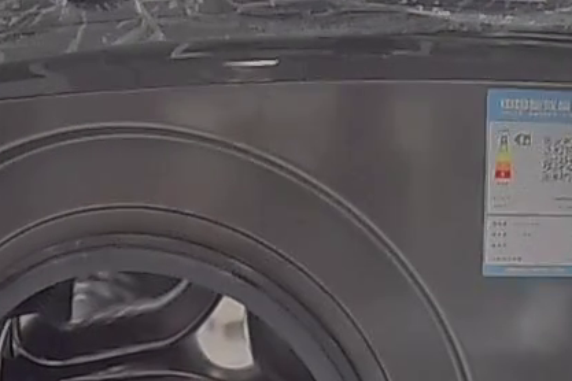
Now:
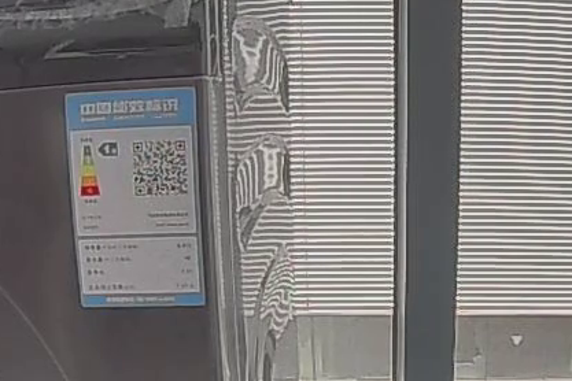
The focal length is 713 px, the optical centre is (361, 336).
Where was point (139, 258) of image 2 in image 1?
[539, 234]
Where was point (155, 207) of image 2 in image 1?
[558, 191]
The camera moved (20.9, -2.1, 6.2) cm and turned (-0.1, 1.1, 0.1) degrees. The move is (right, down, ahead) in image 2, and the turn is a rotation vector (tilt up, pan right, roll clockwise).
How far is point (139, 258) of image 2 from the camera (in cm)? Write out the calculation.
Match in image 1: (539, 234)
Lens distortion: too large to triangulate
Depth ~ 35.2 cm
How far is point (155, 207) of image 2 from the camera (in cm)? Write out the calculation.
Match in image 1: (558, 191)
Lens distortion: too large to triangulate
Depth ~ 34.4 cm
